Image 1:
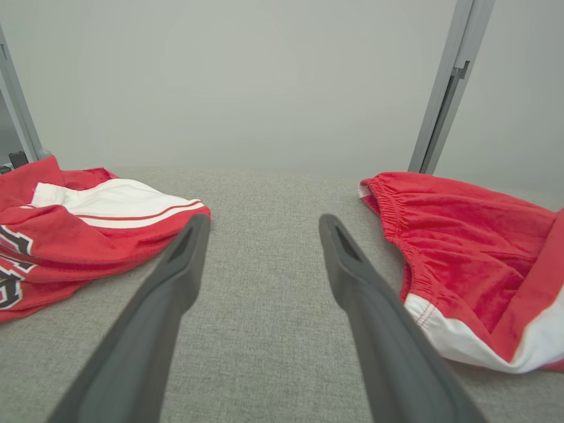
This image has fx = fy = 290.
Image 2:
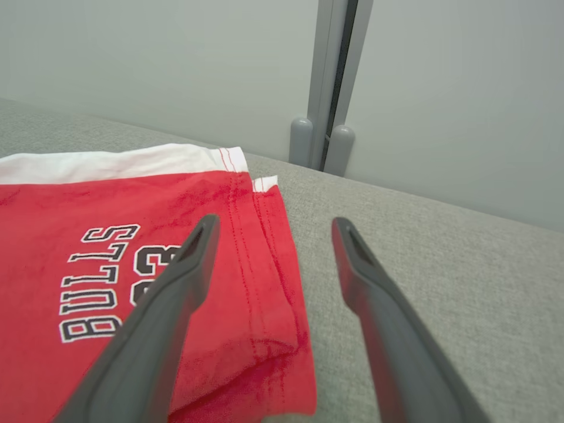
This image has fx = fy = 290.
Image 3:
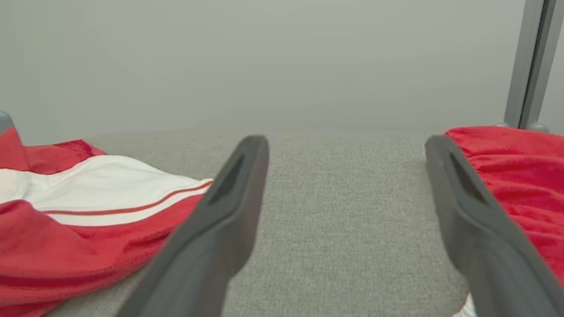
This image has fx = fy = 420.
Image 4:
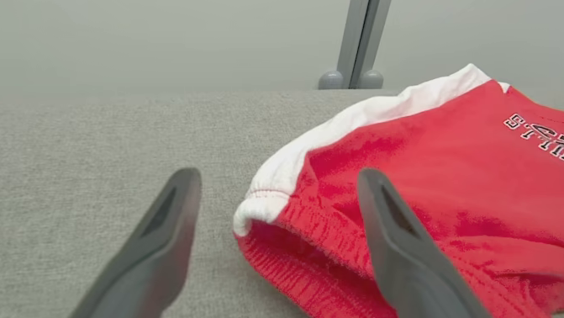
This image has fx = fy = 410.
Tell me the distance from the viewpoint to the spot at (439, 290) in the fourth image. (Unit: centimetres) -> 7.0 cm.
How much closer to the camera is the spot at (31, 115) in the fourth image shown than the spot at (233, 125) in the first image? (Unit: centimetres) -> 39.5 cm.
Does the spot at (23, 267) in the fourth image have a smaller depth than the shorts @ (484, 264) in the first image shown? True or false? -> True.
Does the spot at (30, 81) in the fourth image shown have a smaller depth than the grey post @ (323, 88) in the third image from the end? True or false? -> False.
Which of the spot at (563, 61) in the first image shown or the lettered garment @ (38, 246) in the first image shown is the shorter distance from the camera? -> The lettered garment @ (38, 246) in the first image shown.
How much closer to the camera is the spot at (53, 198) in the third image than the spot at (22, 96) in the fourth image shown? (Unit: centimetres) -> 25.5 cm.
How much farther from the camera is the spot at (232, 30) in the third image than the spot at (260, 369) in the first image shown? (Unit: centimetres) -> 53.4 cm.
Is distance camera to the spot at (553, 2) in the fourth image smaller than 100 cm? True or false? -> True.
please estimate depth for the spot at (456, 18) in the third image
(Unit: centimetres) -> 61.9 cm.
